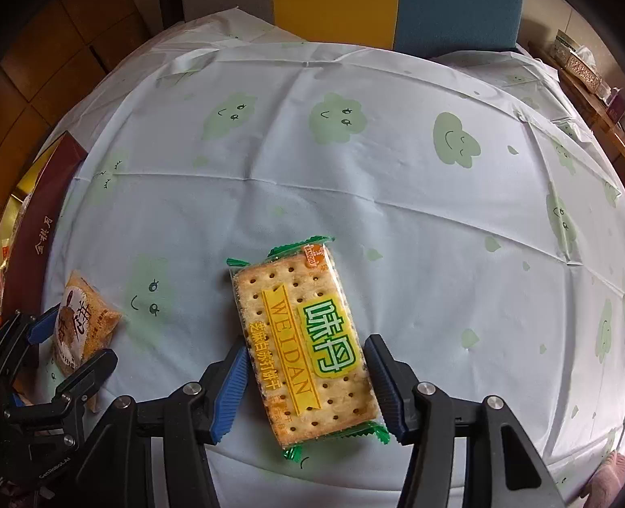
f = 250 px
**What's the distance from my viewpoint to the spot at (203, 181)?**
Roughly 16.0 centimetres.

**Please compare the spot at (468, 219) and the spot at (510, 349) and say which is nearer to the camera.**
The spot at (510, 349).

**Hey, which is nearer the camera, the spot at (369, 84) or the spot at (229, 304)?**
The spot at (229, 304).

